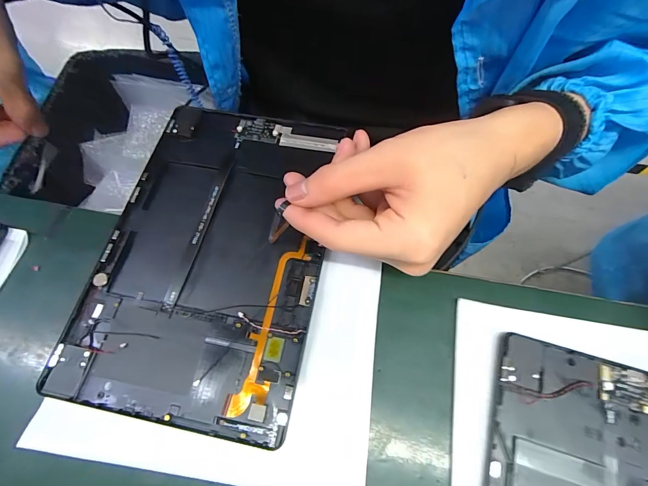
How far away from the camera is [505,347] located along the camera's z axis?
0.206m

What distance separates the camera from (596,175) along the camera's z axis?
264 millimetres

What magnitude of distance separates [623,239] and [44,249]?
85.0 cm

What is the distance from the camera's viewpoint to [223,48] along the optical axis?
27.2 centimetres

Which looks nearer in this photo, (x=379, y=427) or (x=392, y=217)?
(x=392, y=217)

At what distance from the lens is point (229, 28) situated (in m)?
0.259

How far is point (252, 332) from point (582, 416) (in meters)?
0.201

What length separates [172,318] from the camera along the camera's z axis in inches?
8.67

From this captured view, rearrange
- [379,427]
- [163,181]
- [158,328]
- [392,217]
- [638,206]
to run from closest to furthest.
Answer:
[392,217] → [379,427] → [158,328] → [163,181] → [638,206]

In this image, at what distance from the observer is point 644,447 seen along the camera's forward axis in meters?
0.185

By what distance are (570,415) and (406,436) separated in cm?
9.6

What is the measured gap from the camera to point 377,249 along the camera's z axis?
17.6cm

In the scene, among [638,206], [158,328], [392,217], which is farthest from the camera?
[638,206]

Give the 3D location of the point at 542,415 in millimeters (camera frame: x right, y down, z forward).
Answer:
(127, 100, 192)

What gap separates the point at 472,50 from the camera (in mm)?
215

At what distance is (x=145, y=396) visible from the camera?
20.2cm

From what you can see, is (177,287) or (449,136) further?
(177,287)

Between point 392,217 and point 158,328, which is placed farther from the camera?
point 158,328

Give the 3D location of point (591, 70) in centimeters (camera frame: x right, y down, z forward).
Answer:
(17.1, -11.1, 21.2)

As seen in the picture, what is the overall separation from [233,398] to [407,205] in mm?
151

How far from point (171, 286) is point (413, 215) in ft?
0.536

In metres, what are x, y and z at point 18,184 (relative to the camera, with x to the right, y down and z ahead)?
(-0.440, -0.084, 0.477)

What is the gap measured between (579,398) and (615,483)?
43mm
